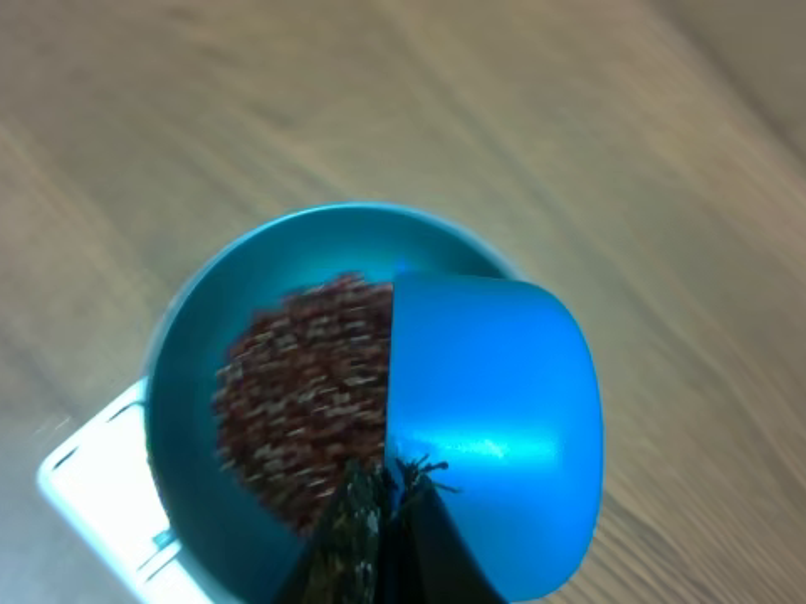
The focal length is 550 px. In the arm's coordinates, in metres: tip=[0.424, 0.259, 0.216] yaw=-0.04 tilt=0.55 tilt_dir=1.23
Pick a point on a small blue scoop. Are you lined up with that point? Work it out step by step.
Small blue scoop: pixel (497, 426)
Spot straight below the gripper: (338, 406)
Error right in the picture ≈ 0.022 m
Error up in the picture ≈ 0.011 m (as if seen from straight overhead; perspective puts the point's pixel below the landing spot)
Picture right, in the arm's axes = (cos(yaw), sin(yaw)) = (cos(-0.04), sin(-0.04)) = (0.999, -0.040)
Picture up, in the arm's axes = (-sin(yaw), cos(yaw)) = (0.040, 0.999)
Move = error right × picture right + error up × picture up = 0.022 × (0.999, -0.040) + 0.011 × (0.040, 0.999) = (0.022, 0.010) m
Target = tip + move = (0.424, 0.259) + (0.022, 0.010) = (0.446, 0.269) m
Distance to move = √(0.022² + 0.010²) = 0.024 m
Lined up (within 0.02 m)? 0.024 ≥ 0.02, so no
